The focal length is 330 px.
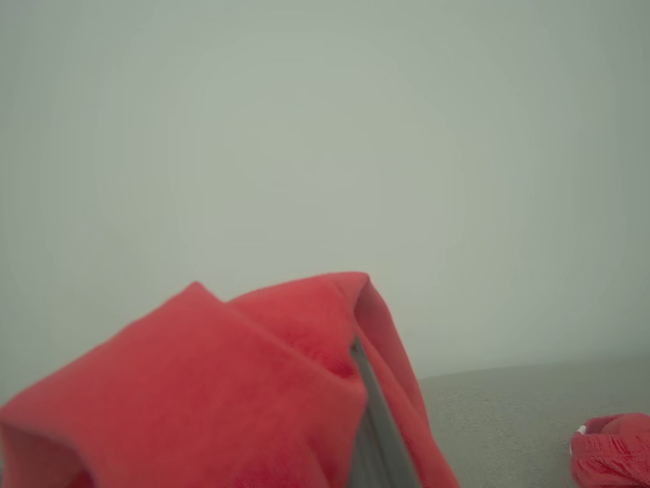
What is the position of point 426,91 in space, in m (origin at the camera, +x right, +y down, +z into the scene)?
(0.152, -0.230, 0.530)

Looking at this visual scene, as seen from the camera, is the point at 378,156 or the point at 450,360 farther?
the point at 450,360

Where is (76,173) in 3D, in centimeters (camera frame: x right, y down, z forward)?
(-44.5, -12.6, 57.9)

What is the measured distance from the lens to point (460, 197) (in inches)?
22.47

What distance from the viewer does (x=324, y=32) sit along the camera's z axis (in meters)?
0.515

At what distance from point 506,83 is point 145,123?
57.0cm

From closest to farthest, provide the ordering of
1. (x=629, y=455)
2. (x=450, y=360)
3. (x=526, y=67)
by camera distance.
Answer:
(x=629, y=455), (x=526, y=67), (x=450, y=360)

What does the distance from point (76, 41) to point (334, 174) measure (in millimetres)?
464

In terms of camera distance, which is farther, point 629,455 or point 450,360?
point 450,360

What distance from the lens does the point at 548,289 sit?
60.3 cm

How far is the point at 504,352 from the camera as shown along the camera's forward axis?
0.636 m

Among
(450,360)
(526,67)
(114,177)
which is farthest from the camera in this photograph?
(450,360)

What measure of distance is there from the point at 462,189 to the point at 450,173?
0.035 meters

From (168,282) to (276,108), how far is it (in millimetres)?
374

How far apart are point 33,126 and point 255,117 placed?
395 millimetres

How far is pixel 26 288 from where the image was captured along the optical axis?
63.8cm

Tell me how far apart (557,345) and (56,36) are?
1.022m

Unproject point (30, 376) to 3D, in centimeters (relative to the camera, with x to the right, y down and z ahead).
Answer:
(-66.9, 29.8, 68.6)

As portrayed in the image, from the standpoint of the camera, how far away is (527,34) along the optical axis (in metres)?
0.502

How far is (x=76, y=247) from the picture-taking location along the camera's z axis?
2.015ft

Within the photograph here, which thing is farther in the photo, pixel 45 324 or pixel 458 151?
pixel 45 324

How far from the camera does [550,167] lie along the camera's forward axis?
55.1cm

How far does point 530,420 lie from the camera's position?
0.365m
